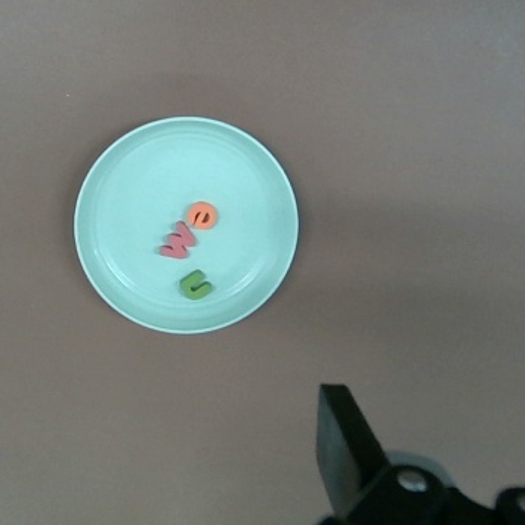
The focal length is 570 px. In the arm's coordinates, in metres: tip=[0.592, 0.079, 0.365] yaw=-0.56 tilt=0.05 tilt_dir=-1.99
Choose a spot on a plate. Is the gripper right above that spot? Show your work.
Plate: at (178, 163)
Where the gripper would land: (174, 190)
Offset right in the image ≈ 0.003 m
Offset up in the image ≈ 0.025 m
Image right, in the arm's axes = (cos(yaw), sin(yaw)) = (cos(-0.56), sin(-0.56)) = (0.847, -0.531)
Image up, in the arm's axes = (-sin(yaw), cos(yaw)) = (0.531, 0.847)
Move = offset right × image right + offset up × image up = 0.003 × (0.847, -0.531) + 0.025 × (0.531, 0.847) = (0.016, 0.020) m
Goal = tip + move = (0.592, 0.079) + (0.016, 0.020) = (0.608, 0.099) m
Length of the move = √(0.016² + 0.020²) = 0.026 m
Lined up (within 0.02 m)? 0.026 ≥ 0.02, so no
